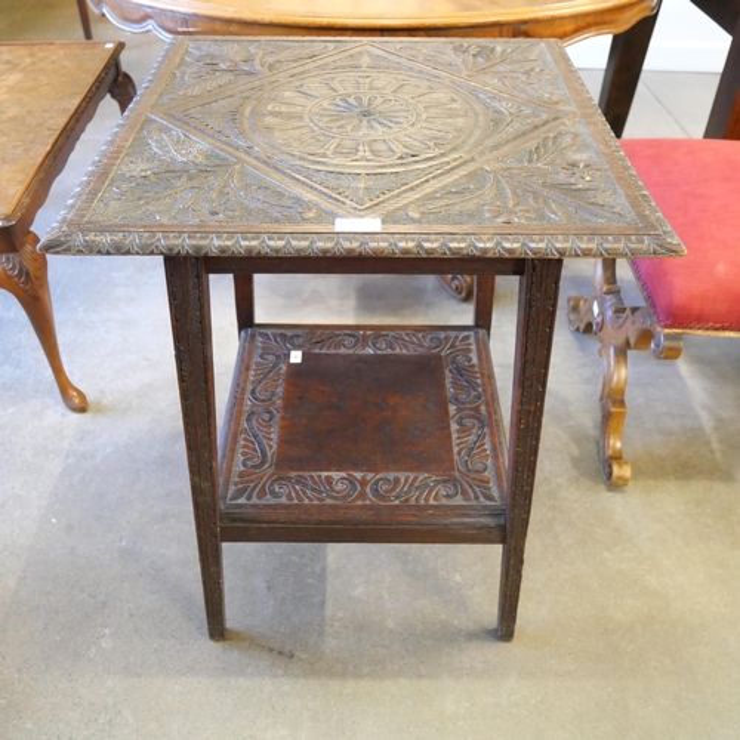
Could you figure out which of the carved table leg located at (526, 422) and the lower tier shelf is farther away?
the lower tier shelf
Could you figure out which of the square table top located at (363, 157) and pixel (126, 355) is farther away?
pixel (126, 355)
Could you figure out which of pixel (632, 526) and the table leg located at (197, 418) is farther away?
pixel (632, 526)
